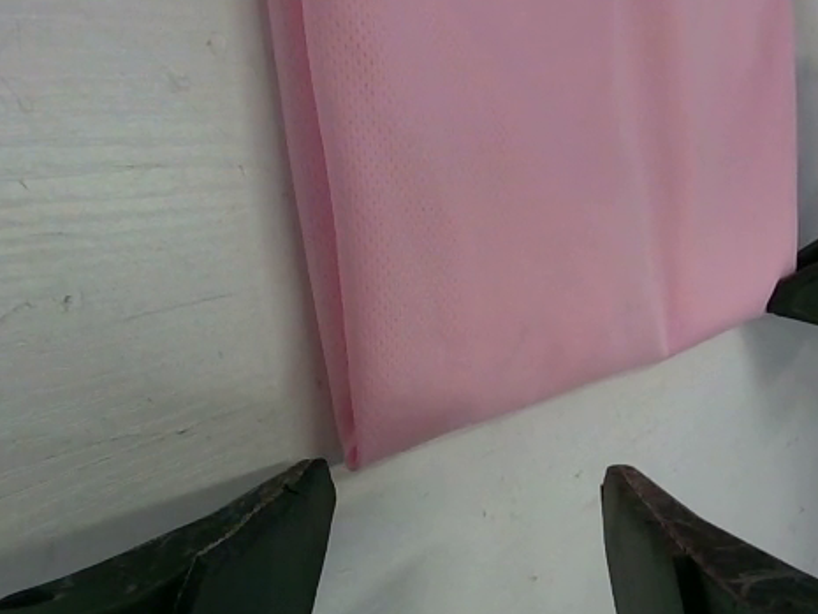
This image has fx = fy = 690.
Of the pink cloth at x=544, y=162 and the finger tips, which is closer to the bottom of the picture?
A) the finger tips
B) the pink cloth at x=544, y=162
A
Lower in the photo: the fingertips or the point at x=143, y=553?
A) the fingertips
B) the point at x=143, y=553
B
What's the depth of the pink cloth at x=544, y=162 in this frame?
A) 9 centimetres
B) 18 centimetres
B
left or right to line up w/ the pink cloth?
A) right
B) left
A
